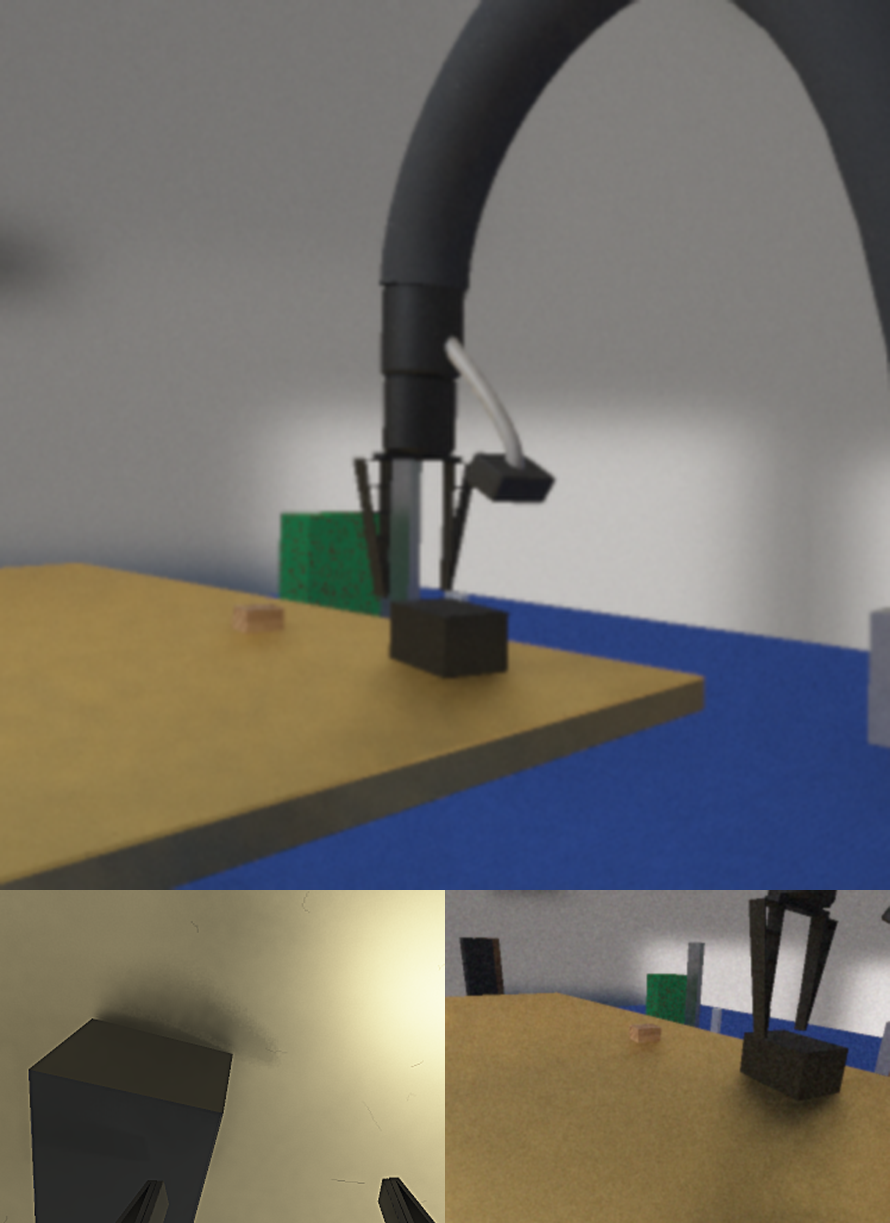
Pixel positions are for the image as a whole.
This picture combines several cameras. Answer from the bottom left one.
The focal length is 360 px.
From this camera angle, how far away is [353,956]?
147 millimetres

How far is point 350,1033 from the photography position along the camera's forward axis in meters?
0.16

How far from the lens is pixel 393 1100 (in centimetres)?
17.3

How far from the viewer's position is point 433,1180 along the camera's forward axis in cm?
19.3

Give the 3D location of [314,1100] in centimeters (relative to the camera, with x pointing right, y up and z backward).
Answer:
(4.8, -2.3, -17.8)

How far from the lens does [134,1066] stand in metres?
0.14

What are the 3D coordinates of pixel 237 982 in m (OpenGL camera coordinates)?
(0.007, 0.032, -0.157)

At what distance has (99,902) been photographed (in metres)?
0.15

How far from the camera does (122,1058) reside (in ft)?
0.47

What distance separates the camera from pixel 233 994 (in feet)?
0.52
